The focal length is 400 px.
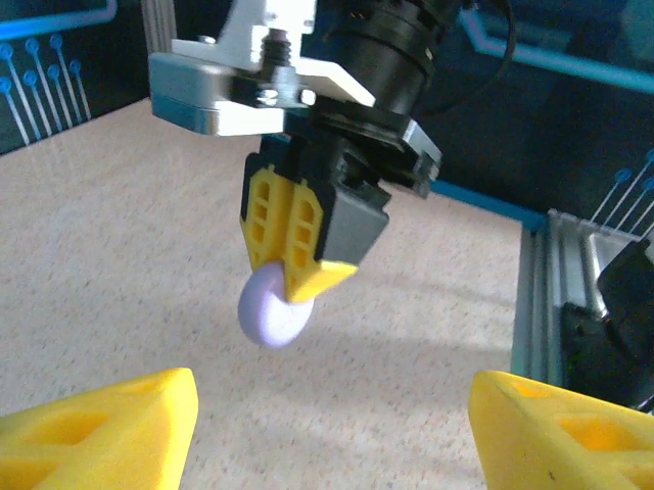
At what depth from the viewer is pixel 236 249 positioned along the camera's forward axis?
0.470 meters

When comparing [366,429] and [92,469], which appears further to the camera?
[366,429]

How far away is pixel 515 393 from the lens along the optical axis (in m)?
0.074

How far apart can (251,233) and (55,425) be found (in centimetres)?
15.7

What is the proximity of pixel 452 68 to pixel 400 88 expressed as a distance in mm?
451

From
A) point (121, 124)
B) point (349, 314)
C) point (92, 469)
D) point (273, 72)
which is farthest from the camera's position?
point (121, 124)

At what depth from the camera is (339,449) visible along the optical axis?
1.019 feet

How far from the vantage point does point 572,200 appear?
60.2 centimetres

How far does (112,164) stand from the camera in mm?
572

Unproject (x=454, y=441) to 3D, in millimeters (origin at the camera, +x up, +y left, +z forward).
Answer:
(-164, -106, 327)

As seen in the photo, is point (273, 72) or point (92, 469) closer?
point (92, 469)

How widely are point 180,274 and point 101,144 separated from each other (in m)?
0.321

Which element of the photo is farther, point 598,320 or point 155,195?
point 155,195

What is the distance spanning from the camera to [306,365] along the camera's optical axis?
364 millimetres

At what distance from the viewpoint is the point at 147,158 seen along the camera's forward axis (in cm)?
59.6

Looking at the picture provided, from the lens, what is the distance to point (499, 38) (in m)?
0.530

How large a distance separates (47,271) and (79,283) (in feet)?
0.132

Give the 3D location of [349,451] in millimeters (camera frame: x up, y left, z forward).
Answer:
(-163, -18, 311)

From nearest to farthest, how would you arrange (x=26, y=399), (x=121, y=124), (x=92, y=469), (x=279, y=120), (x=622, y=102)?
(x=92, y=469), (x=279, y=120), (x=26, y=399), (x=622, y=102), (x=121, y=124)

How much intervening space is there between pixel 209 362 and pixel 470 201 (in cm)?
47.4

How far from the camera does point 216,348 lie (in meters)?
0.366

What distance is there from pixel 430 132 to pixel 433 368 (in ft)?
1.308

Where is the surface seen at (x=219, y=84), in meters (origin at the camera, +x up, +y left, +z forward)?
(0.052, 0.035, 0.128)
